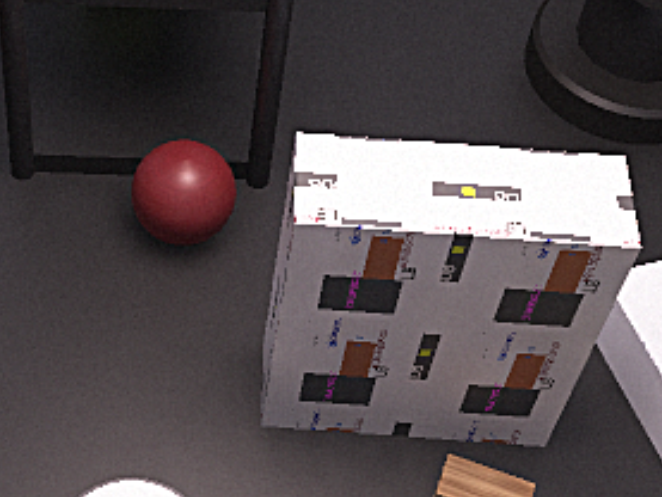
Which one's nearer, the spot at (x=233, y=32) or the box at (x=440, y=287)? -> box at (x=440, y=287)
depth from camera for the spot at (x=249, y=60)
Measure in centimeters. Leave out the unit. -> 99.7
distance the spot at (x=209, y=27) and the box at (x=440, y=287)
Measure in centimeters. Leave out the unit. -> 36.3
